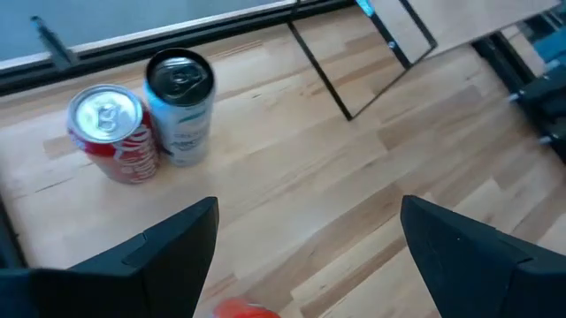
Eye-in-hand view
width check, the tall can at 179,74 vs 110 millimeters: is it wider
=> No.
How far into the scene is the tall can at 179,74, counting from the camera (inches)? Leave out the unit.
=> 9.1
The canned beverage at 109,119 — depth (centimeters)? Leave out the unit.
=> 23.4
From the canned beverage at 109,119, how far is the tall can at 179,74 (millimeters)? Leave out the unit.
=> 70
